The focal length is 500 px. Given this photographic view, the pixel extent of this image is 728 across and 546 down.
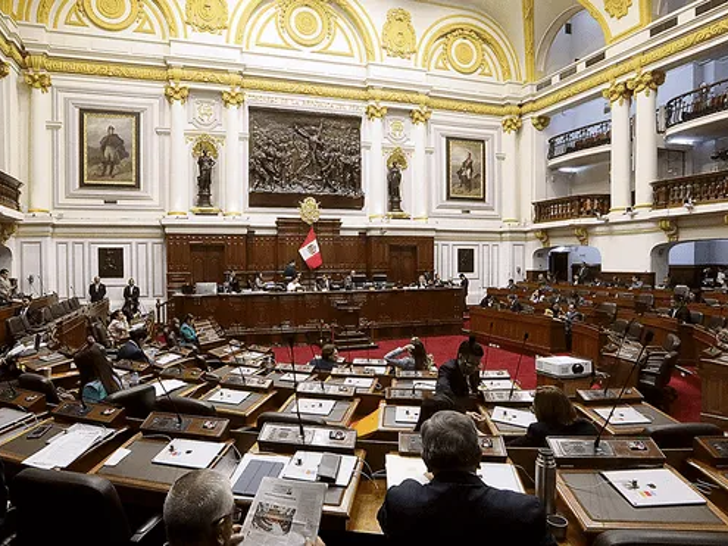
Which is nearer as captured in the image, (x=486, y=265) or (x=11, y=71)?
(x=11, y=71)

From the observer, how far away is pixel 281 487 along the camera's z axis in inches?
83.9

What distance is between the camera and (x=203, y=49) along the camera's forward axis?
47.0 feet

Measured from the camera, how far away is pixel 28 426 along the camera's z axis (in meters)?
2.98

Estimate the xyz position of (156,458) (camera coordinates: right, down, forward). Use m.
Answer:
(-1.10, 0.99, 2.57)

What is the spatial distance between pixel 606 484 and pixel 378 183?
14.6 m

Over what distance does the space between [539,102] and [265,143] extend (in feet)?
32.5

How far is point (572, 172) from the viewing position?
1957cm

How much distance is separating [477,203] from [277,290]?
9174 millimetres

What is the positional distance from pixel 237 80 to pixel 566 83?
34.9ft

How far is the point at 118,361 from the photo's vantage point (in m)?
5.44

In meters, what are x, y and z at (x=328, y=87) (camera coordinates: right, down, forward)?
(-1.16, -5.96, 15.99)

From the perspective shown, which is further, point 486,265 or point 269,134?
point 486,265

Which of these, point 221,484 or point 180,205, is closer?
point 221,484

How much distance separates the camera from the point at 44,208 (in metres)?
12.9

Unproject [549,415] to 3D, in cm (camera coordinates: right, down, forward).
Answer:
(109, 85, 307)

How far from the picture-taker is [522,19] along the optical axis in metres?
18.5

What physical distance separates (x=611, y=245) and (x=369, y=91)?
8881mm

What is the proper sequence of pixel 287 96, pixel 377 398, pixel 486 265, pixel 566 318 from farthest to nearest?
pixel 486 265, pixel 287 96, pixel 566 318, pixel 377 398

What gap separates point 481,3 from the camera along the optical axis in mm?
18443

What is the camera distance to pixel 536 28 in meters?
18.5

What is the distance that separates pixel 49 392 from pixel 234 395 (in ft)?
5.14

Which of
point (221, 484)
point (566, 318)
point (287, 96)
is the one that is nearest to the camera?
point (221, 484)
